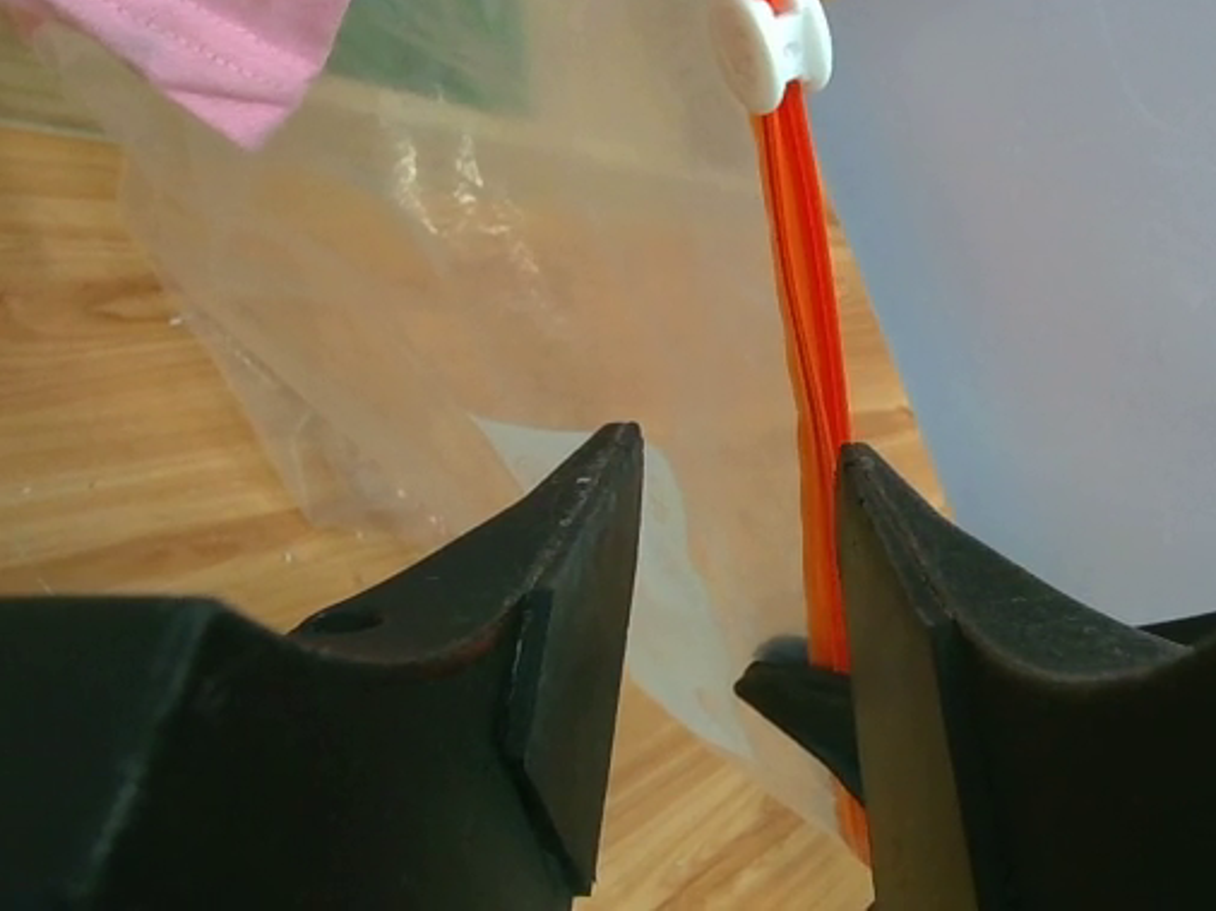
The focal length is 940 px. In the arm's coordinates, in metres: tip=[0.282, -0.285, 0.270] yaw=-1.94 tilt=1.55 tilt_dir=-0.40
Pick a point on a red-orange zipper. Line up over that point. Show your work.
Red-orange zipper: pixel (830, 383)
Going straight down, the gripper lands at: (145, 740)
Offset right in the picture ≈ 0.006 m
Offset up in the picture ≈ 0.011 m
Picture right, in the arm's axes = (cos(yaw), sin(yaw)) = (cos(-1.94), sin(-1.94)) = (-0.361, -0.933)
Picture up, in the arm's axes = (-sin(yaw), cos(yaw)) = (0.933, -0.361)
Move = offset right · picture right + offset up · picture up = 0.006 · (-0.361, -0.933) + 0.011 · (0.933, -0.361) = (0.008, -0.010) m
Target = tip + move = (0.282, -0.285) + (0.008, -0.010) = (0.290, -0.295) m
Distance to move = √(0.008² + (-0.010)²) = 0.013 m
Already lined up (within 0.02 m)? 0.013 < 0.02, so yes
